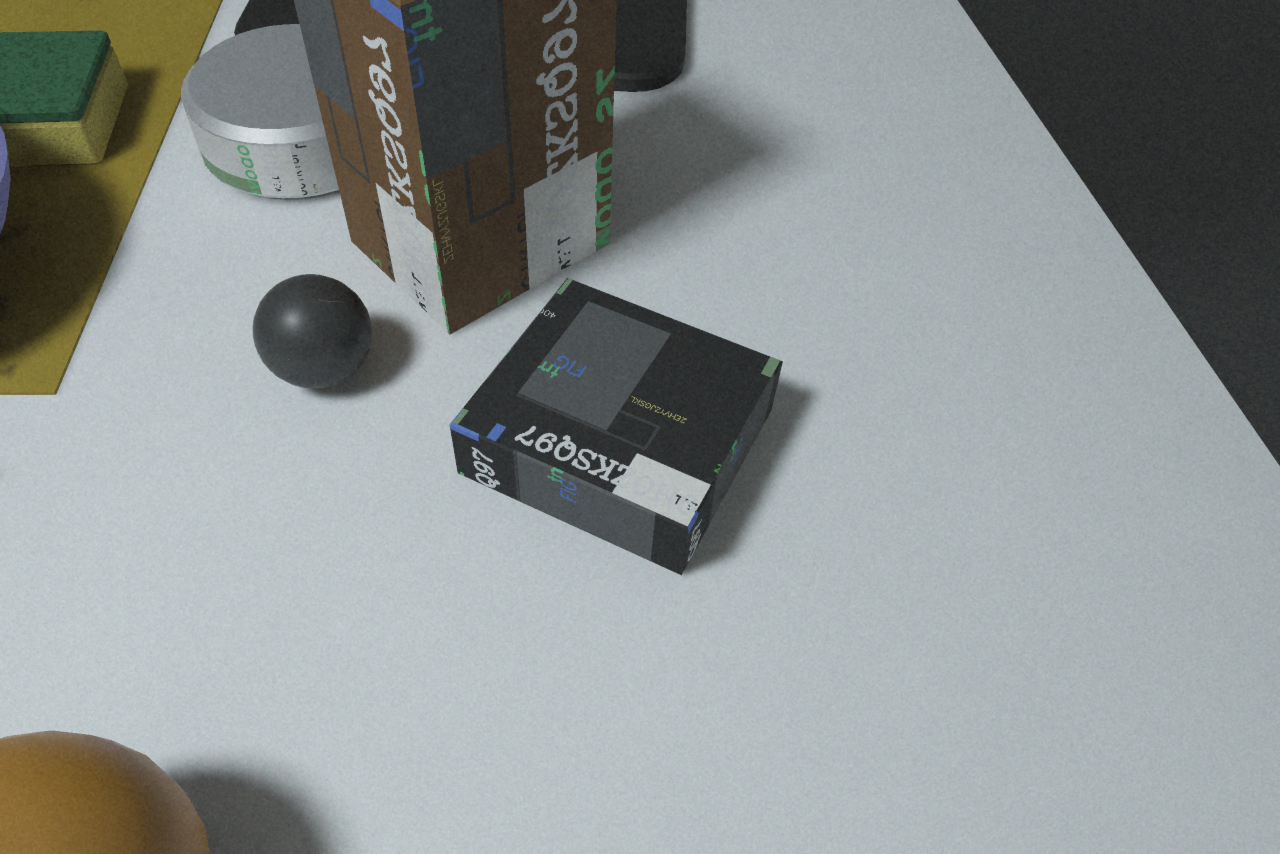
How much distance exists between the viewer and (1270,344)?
153.0 cm

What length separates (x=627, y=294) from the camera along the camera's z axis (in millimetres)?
397

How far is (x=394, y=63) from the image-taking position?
296 millimetres

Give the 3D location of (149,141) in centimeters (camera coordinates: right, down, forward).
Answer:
(-21.6, -12.6, 44.0)

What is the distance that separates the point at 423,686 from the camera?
0.29m

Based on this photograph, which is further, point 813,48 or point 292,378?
point 813,48

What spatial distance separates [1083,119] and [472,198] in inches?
72.50

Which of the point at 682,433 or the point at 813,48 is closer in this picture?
the point at 682,433

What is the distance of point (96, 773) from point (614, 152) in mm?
327

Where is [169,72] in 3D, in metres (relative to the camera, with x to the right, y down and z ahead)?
(-0.222, -0.167, 0.473)

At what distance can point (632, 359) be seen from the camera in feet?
1.11

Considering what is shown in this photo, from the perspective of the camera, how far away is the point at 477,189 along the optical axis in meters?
0.34

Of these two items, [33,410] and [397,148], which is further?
[33,410]

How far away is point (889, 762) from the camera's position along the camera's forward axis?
0.936ft

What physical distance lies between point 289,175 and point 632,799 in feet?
0.93

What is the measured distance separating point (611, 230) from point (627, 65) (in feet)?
0.35

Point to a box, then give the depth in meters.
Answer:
(617, 422), 0.321 meters

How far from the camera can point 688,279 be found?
1.325ft
